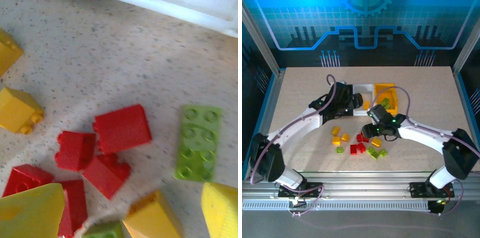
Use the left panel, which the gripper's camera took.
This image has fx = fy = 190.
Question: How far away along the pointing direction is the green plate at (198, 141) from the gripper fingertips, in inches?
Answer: around 2.7 inches

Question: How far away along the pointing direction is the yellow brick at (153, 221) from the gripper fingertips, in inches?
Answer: around 1.1 inches

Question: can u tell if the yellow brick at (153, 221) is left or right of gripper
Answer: right

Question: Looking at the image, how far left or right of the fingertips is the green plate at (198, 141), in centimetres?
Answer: 5.5 centimetres right

